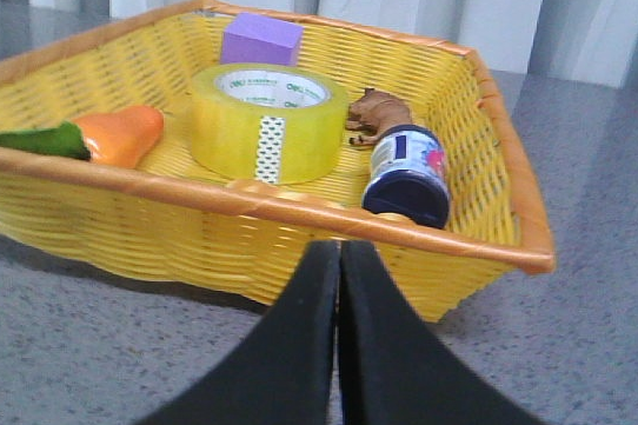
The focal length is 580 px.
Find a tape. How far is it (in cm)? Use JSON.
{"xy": [267, 123], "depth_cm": 35.0}
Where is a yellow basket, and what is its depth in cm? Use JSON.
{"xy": [163, 220], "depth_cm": 23.3}
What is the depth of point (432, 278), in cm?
23.6
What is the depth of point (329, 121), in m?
0.378
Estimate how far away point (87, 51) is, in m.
0.383
